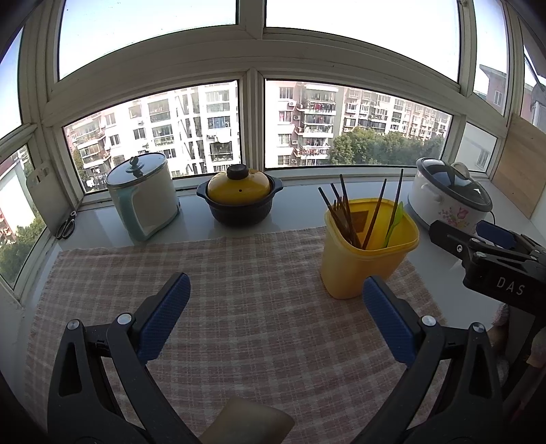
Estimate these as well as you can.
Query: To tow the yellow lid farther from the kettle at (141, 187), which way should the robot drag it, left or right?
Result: right
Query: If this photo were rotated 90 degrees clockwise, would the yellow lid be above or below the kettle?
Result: below
